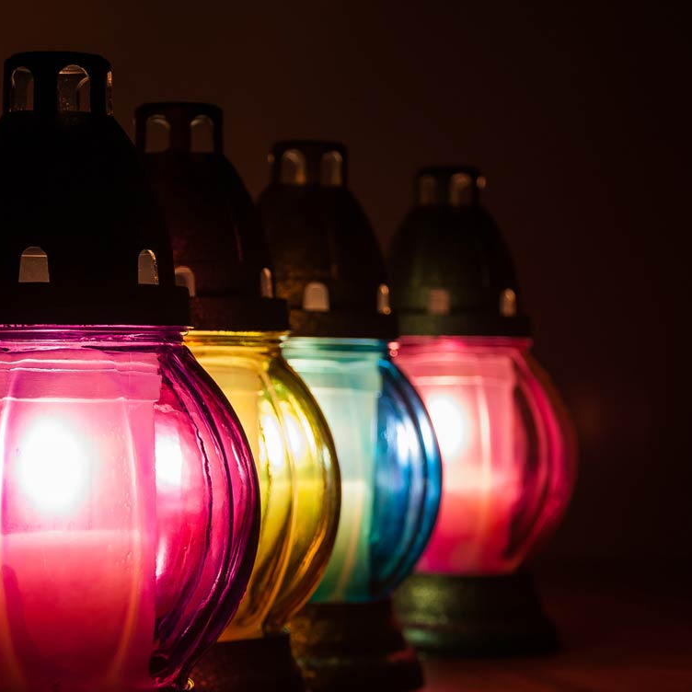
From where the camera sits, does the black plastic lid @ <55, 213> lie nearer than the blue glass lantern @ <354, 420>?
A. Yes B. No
A
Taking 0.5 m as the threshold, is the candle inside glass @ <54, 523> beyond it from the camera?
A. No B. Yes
B
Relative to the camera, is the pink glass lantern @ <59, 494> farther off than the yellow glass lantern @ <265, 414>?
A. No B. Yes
A
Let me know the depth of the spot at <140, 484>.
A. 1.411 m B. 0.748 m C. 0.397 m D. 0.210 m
B
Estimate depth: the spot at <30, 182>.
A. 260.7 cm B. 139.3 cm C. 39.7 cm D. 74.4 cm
D
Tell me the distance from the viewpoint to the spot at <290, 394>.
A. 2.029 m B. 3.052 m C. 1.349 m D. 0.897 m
D
